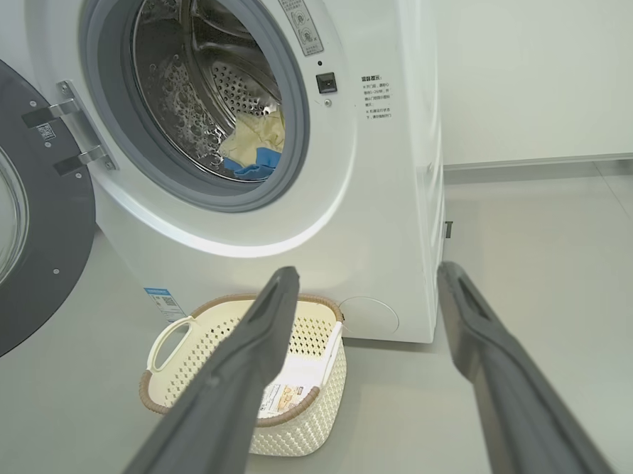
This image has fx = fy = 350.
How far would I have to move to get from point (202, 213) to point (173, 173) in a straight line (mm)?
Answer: Around 78 millimetres.
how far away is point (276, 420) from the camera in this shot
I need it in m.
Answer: The camera is 0.420 metres from point (276, 420).
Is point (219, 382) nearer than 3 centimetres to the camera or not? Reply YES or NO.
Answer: NO
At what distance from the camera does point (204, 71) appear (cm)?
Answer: Close to 78.9 centimetres.
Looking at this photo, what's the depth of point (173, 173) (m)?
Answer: Maybe 0.601 metres.
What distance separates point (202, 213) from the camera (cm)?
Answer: Roughly 62.0 centimetres.
